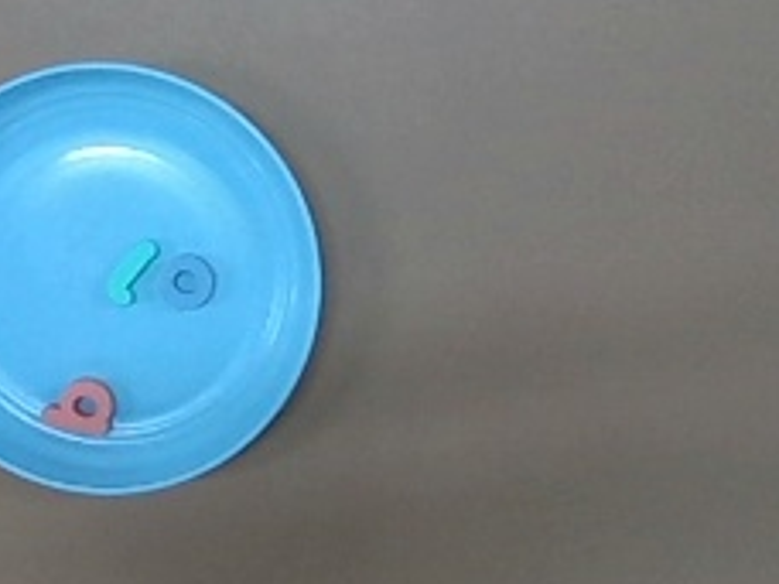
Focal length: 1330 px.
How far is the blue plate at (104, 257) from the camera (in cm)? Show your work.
Physical size ≈ 19.5 cm
Edge pixels: (104, 66), (104, 493)
Size in the image = 493 - 66 = 427 px
Depth = focal length × physical size / size in the image = 1330 × 19.5 / 427 = 60.7 cm
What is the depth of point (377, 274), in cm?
61.4
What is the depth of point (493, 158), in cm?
60.5
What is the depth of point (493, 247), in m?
0.609
